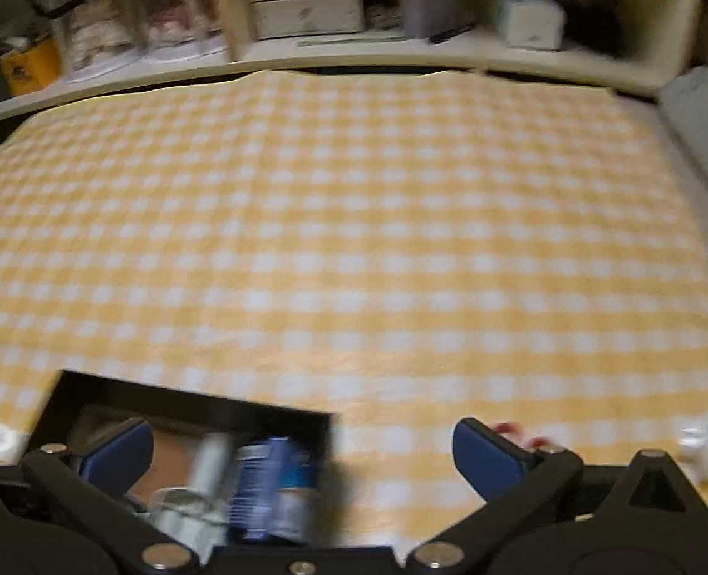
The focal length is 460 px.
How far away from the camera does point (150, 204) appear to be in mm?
466

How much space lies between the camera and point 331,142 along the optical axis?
515 mm

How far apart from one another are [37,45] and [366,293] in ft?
2.615

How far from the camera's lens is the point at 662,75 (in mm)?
577

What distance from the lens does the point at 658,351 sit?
0.337 m

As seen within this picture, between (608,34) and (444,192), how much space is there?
540mm

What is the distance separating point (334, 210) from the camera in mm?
451

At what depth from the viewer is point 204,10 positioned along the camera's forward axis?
616mm

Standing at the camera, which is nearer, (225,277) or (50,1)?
(225,277)

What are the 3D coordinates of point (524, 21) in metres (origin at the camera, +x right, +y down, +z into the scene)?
(0.272, -0.410, 0.601)

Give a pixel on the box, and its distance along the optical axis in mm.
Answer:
(196, 410), 277 mm

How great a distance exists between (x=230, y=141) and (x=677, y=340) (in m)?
0.522

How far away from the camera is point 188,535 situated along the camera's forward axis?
24.8 cm

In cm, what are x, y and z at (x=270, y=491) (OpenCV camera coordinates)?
(-4.5, 11.4, 23.8)

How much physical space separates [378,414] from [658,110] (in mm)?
638

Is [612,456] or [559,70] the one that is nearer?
[612,456]

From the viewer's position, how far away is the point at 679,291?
0.372m

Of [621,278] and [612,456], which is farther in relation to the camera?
[621,278]
